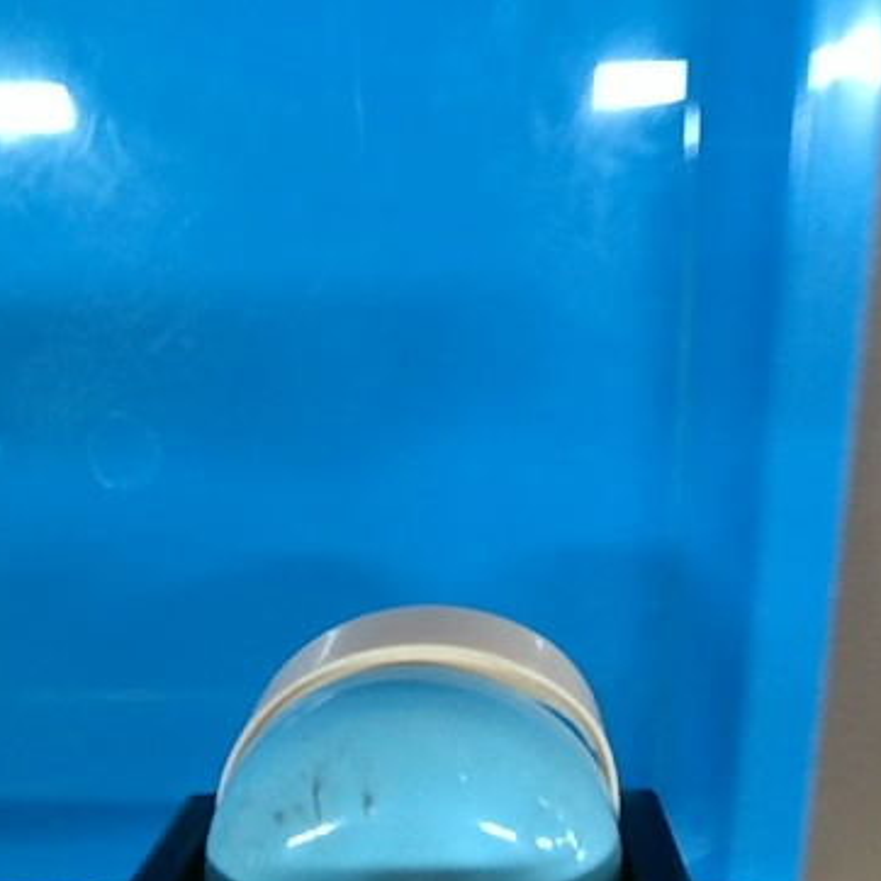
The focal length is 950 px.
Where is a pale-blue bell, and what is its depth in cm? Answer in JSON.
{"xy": [422, 835], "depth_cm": 11.4}
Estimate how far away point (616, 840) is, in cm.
12.8
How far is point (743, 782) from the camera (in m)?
0.178
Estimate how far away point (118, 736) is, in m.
0.210
